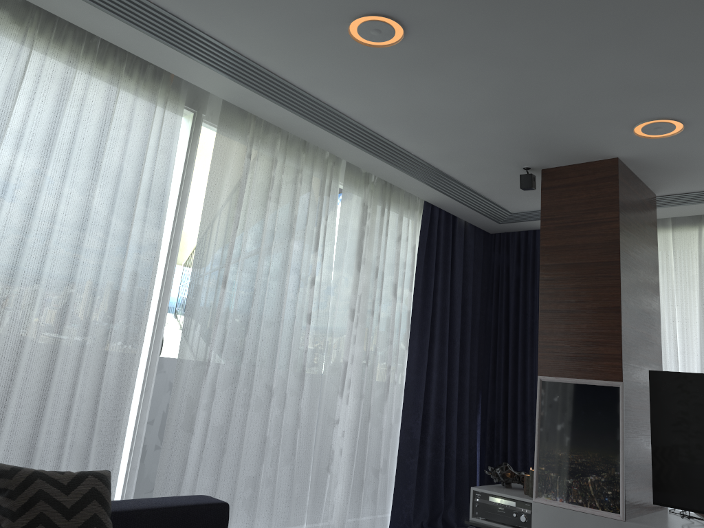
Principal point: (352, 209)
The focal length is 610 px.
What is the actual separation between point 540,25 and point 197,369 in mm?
2407

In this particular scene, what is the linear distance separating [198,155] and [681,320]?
3.76 metres

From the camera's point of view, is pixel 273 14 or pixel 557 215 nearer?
pixel 273 14

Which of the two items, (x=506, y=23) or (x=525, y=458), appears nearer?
(x=506, y=23)

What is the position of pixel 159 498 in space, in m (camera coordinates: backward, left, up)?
(-2.50, 0.79, -1.19)

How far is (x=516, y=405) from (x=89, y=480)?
394 centimetres

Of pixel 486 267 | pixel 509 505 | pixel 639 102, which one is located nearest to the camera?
pixel 639 102

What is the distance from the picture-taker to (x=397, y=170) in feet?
14.4

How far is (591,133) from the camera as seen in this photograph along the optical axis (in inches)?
137

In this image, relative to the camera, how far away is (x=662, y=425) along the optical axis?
3334 mm

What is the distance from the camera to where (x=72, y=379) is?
111 inches

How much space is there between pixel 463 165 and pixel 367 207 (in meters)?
0.77

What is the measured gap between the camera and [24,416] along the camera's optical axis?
2.67 m

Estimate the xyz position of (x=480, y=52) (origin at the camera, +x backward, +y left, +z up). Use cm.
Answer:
(-278, -59, 72)

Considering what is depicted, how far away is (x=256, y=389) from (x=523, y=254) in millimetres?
2933

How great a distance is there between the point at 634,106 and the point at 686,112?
271 millimetres

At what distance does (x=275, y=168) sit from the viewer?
3.82 meters

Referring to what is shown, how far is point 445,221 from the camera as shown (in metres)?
5.30

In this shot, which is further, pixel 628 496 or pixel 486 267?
pixel 486 267

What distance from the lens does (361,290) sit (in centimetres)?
443

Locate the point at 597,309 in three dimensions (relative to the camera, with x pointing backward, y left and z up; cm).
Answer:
(-359, -145, -59)

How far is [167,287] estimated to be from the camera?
3.33 m

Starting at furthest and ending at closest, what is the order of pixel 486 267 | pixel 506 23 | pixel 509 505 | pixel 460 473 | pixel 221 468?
pixel 486 267 → pixel 460 473 → pixel 509 505 → pixel 221 468 → pixel 506 23
